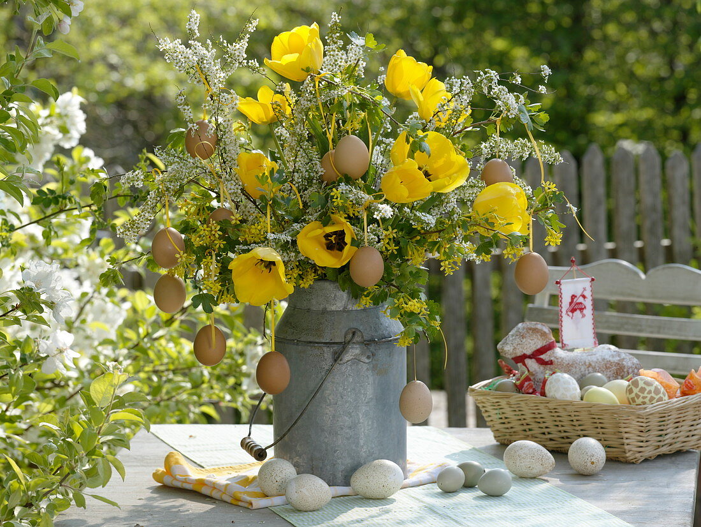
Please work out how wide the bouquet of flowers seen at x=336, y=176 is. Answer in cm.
Around 53.9 centimeters, I'd say.
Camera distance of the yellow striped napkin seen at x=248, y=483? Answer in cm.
The camera is 162.8 centimeters from the yellow striped napkin seen at x=248, y=483.
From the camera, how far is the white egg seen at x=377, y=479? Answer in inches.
The depth is 61.4 inches.
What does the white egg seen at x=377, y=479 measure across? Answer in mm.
Roughly 50 millimeters.
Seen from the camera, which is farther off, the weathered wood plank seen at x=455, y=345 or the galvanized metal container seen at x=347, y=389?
Probably the weathered wood plank.
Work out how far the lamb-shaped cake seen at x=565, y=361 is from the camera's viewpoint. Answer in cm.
Roughly 183.1 centimeters from the viewpoint.
